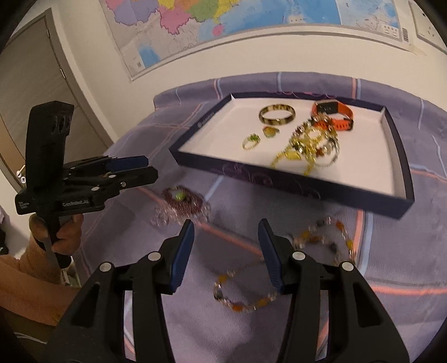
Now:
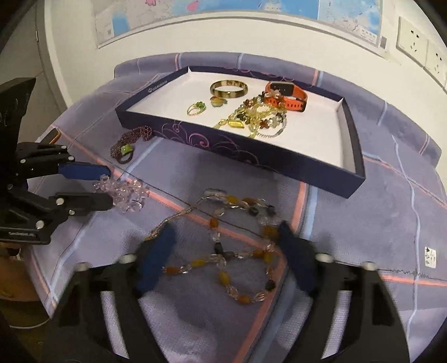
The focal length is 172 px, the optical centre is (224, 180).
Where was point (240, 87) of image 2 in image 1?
[287, 111]
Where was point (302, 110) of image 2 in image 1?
[350, 129]
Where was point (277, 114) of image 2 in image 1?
[329, 139]
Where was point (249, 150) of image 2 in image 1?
[310, 186]
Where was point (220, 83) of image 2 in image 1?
[267, 109]
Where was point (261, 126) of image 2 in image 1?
[317, 155]
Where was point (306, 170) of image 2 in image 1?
[363, 200]
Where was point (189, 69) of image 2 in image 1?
[232, 97]
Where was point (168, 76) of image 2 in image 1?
[214, 107]
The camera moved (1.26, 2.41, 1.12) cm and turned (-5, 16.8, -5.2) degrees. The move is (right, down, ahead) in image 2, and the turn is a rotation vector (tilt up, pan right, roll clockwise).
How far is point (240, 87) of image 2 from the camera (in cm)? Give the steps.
Same point in image 1: (287, 111)
Lens distortion: too large to triangulate
Estimated depth ≈ 26.3 cm
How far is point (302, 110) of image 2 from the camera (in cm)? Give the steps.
Same point in image 1: (350, 129)
Lens distortion: too large to triangulate
Estimated depth ≈ 21.5 cm
